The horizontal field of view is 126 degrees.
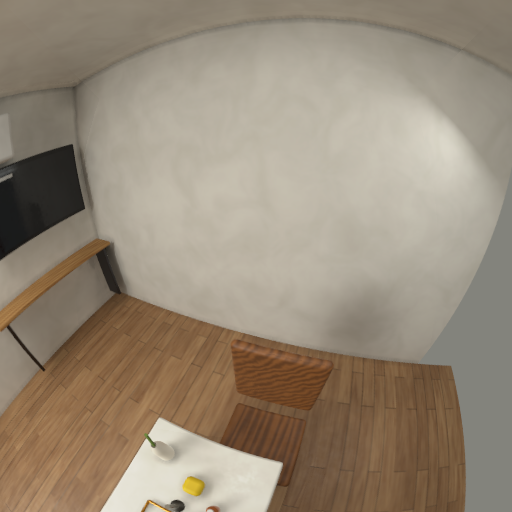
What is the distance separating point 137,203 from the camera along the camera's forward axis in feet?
6.58

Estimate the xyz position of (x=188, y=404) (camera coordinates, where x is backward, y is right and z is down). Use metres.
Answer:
(-1.692, -0.594, 1.306)

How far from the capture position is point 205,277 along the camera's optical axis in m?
2.19

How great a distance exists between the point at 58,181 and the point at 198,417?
8.594 feet

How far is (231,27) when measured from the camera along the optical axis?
1006mm

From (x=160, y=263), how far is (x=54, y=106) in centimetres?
216.7

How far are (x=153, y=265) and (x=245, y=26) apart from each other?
236.8 cm

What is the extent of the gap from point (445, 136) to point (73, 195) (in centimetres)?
328.9

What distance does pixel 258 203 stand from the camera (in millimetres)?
1640

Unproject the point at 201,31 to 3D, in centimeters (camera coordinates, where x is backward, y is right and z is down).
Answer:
(-105.6, -38.4, -158.3)

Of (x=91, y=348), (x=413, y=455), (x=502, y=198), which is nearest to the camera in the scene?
(x=502, y=198)

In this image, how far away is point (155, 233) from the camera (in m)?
2.12

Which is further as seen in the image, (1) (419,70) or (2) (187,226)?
(2) (187,226)

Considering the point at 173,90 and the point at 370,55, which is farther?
the point at 173,90

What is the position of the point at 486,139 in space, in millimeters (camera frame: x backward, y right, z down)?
(-832, 1509, -763)

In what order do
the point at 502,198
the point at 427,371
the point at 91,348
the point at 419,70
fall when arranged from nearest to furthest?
the point at 419,70 < the point at 502,198 < the point at 427,371 < the point at 91,348

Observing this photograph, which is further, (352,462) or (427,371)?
(427,371)

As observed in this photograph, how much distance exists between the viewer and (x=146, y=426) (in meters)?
1.45

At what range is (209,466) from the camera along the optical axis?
0.77 m

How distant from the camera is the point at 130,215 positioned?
6.945 feet

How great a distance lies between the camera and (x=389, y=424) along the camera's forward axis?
1423mm

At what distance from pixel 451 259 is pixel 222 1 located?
7.410ft

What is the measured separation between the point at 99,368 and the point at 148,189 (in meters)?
1.92
